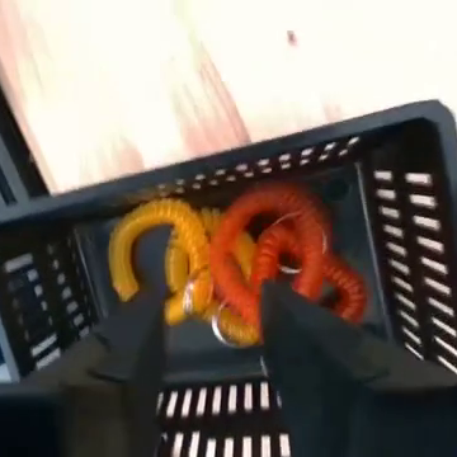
Along the gripper's forward direction, how far do the fingertips have left to the small black basket at (415, 255) in cm? -> About 3.0 centimetres along the axis.
The gripper needs to line up with the small black basket at (415, 255); what side-to-side move does that take in cm? -> 6.9 centimetres right, more or less.
